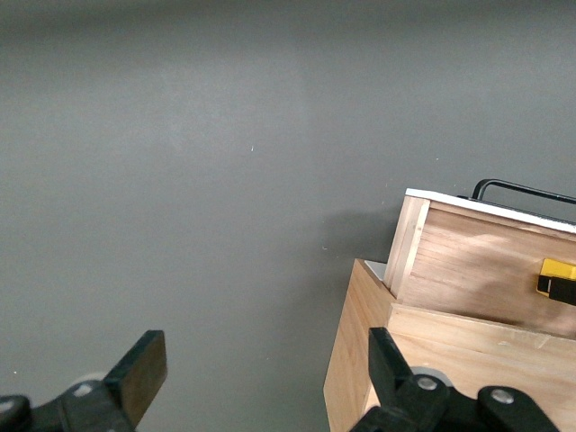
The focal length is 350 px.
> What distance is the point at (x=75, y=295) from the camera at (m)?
0.608 m.
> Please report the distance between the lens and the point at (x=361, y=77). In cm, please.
55.6 cm.
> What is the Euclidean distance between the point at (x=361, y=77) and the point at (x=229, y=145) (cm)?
23.9 cm.
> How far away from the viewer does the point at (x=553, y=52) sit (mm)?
554 mm.
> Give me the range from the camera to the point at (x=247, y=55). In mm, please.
547 mm.
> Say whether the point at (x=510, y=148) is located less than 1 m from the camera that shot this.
Yep.
